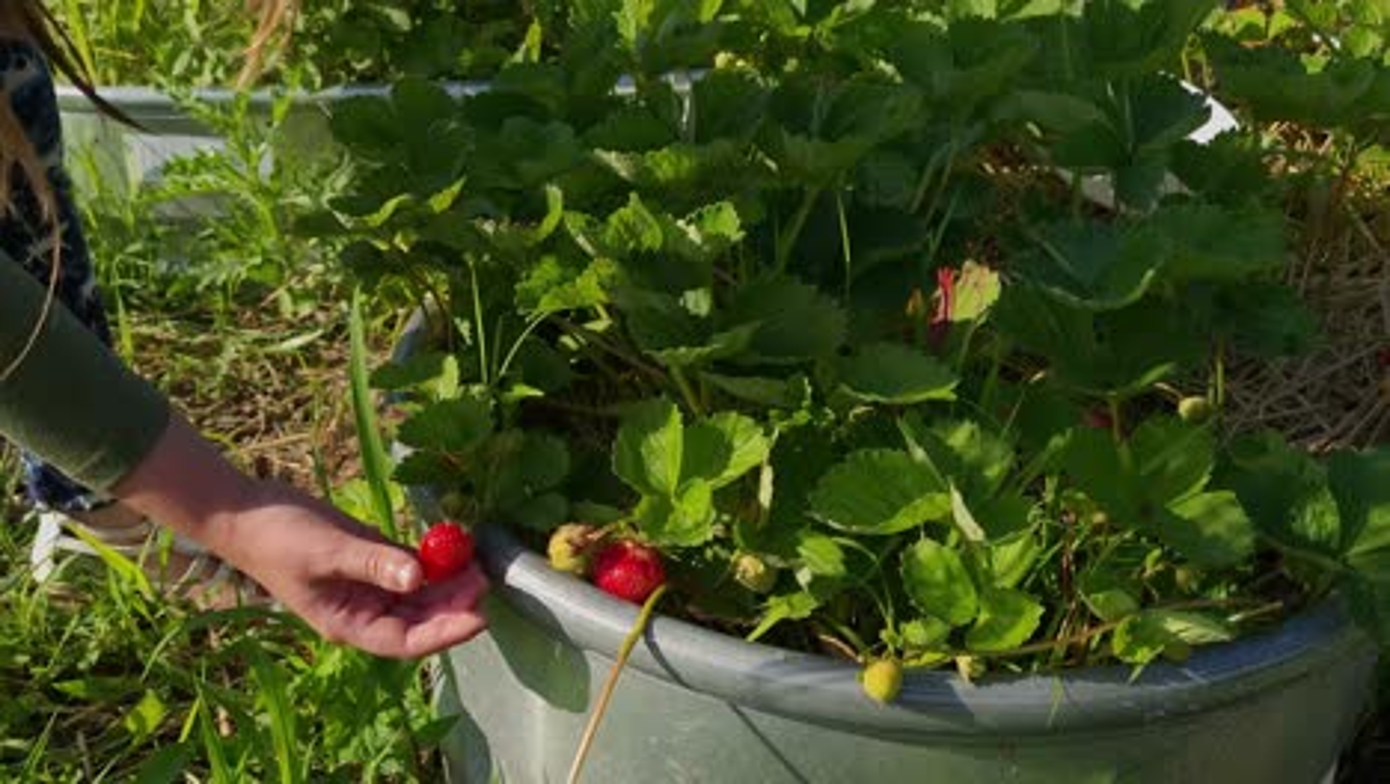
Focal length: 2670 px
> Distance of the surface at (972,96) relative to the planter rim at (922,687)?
Close to 0.44 m.
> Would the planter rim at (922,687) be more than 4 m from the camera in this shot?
no
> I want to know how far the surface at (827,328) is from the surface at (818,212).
Roughly 0.18 m in a straight line.
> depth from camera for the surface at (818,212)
Roughly 1.86 m from the viewpoint.
